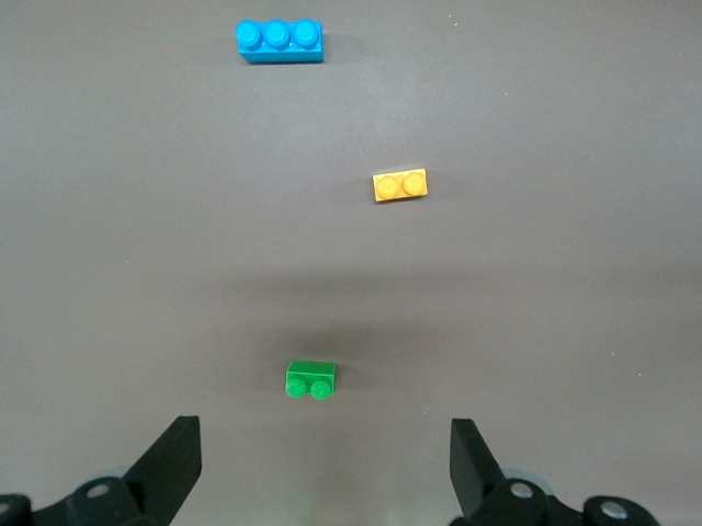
Not the pixel distance, the real one: how far is point <343, 100> from point <321, 473> (inches)? No need to be exact.

21 inches

how far away is point <343, 100> from the camera in this shot
Give it in inches. No need to be exact.

21 inches

Give me the direct distance from point <531, 82> to point <63, 235>. Give it in inches. No need to be exact.

25 inches

is point <531, 82> further away than 40 inches from cam
Return a boolean.

false

closest to cam between point <495, 495> and point <63, 235>?

point <495, 495>

Does point <321, 473> appear closer to the camera than point <621, 201> in this picture? Return a boolean.

false

